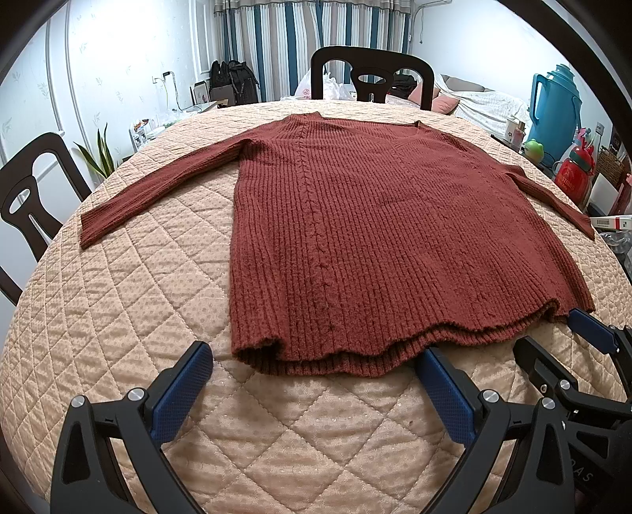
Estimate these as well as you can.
Prompt: Estimate how far from the lens the peach quilted cover at x=119, y=316 is. Tell me briefly.
Response: 11.6 cm, roughly.

Prompt: Estimate how far from the lens the rust-red ribbed knit sweater at x=379, y=237 is. Tell me briefly.
Response: 14.1 cm, roughly.

Prompt: Estimate how far from the lens the point at x=390, y=243 is. Tell me briefly.
Response: 13.8 cm, roughly.

Prompt: Estimate how far from the lens the point at x=251, y=146 is. Tell me briefly.
Response: 21.9 cm, roughly.

Prompt: Estimate how far from the lens the point at x=157, y=147 is. Tell me briefly.
Response: 32.0 cm, roughly.

Prompt: Estimate how far from the lens the point at x=428, y=165 is. Tell me briefly.
Response: 22.4 cm, roughly.

